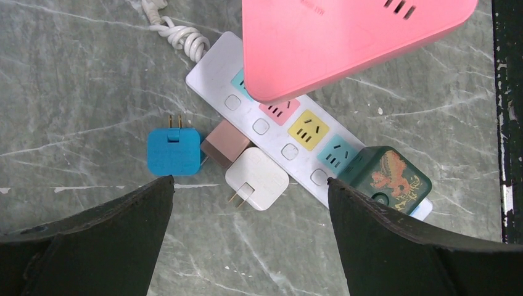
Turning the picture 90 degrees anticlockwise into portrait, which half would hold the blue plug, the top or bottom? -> bottom
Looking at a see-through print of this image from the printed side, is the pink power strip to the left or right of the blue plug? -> right
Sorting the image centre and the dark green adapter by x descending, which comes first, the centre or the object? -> the object
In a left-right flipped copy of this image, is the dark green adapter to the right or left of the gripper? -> left
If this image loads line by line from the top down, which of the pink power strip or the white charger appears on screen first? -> the pink power strip
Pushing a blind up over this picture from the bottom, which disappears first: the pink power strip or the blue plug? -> the blue plug
